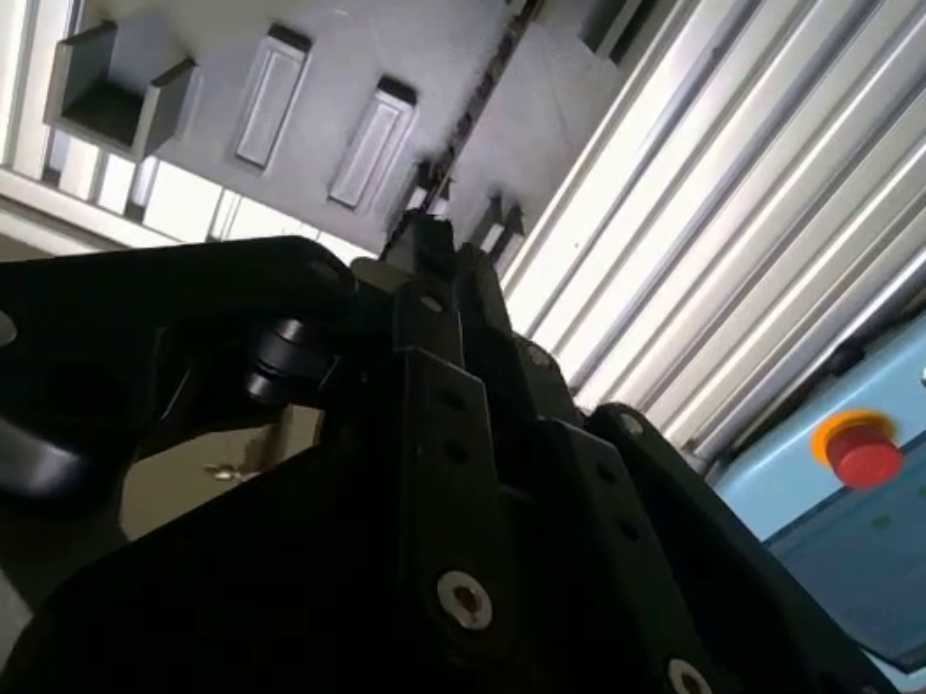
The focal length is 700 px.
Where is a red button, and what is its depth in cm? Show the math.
Position in the image: (863, 455)
Edge pixels: (842, 429), (883, 482)
Size in pixels = √((883 - 842)² + (482 - 429)²) = 67 px
Physical size ≈ 2.9 cm
Depth = focal length × physical size / size in pixels = 700 × 2.9 / 67 = 30.3 cm
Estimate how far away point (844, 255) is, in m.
0.318
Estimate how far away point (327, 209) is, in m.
0.309
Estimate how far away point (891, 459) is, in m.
0.313
